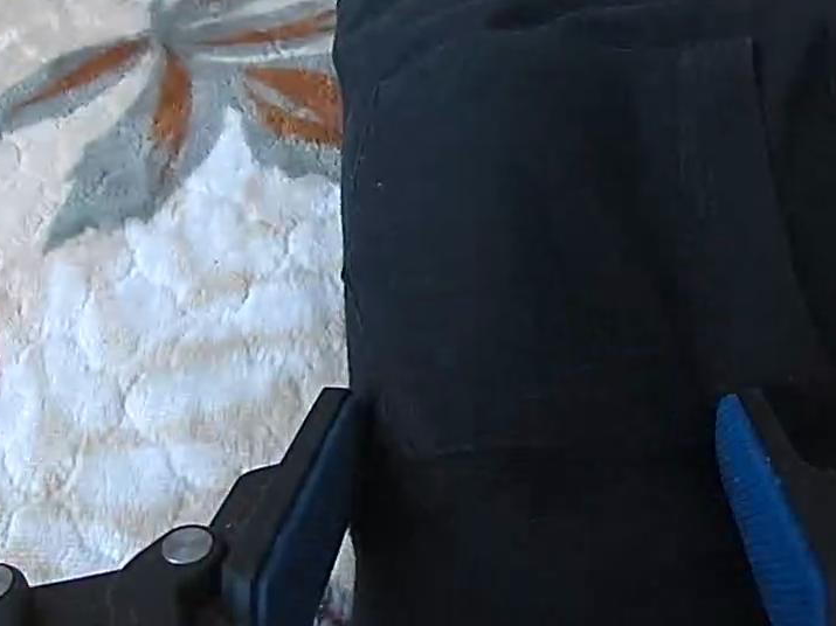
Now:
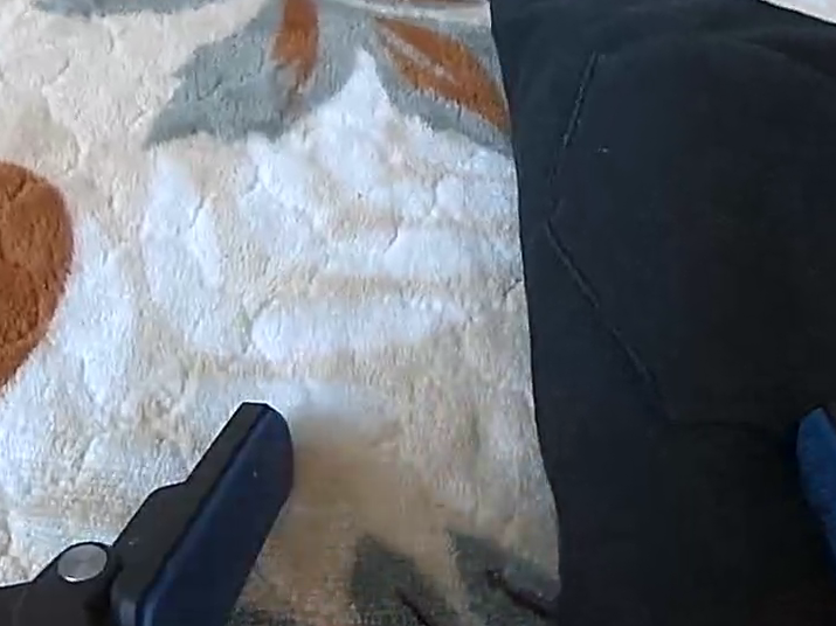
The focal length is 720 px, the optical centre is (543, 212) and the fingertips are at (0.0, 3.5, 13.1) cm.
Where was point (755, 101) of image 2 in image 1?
[542, 97]
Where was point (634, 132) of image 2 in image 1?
[410, 164]
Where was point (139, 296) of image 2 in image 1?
[42, 389]
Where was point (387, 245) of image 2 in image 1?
[238, 306]
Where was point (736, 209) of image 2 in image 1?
[521, 217]
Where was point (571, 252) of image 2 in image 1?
[356, 294]
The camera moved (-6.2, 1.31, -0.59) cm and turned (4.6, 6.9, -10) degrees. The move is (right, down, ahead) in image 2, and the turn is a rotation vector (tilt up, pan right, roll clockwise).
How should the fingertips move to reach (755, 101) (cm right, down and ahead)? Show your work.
In image 1: (542, 97)
Lens distortion: small
Without the rotation = (542, 97) rotated by (-4.6, -6.9, 10) degrees = (471, 149)
Parallax in x = 471 - 755 = -284 px
Pixels from centre = 471 - 543 = -72 px
Depth = (focal length · move right - pixels from centre · move ahead) / parallax = (720 · (-6.2) - (-72) · (-0.59)) / (-284) = (-4464 - 42.48) / (-284) = -4506.48 / (-284) = 15.9 cm
Right of the camera ≈ 4.9 cm
Down from the camera ≈ -2.5 cm
Offset = (right, down, depth) - fingertips = (4.9, -2.5, 15.9) - (0.0, 3.5, 13.1) = (4.9, -6.0, 2.8) cm
Would the fingertips close on that exact spot? no
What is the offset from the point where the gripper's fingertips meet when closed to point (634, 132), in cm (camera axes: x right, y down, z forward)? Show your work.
In image 1: (410, 164)
Lens distortion: small
Without the rotation = (410, 164) rotated by (-4.6, -6.9, 10) degrees = (325, 190)
Parallax in x = 325 - 634 = -309 px
Pixels from centre = 325 - 543 = -218 px
Depth = (focal length · move right - pixels from centre · move ahead) / parallax = (720 · (-6.2) - (-218) · (-0.59)) / (-309) = (-4464 - 128.62) / (-309) = -4592.62 / (-309) = 14.9 cm
Right of the camera = (x - centre x) · depth / focal length = (634 - 543) · 14.9 / 720 = 1.9 cm
Down from the camera = (y - centre y) · depth / focal length = (132 - 212) · 14.9 / 720 = -1.7 cm
Offset = (right, down, depth) - fingertips = (1.9, -1.7, 14.9) - (0.0, 3.5, 13.1) = (1.9, -5.2, 1.8) cm
Would the fingertips close on that exact spot? no
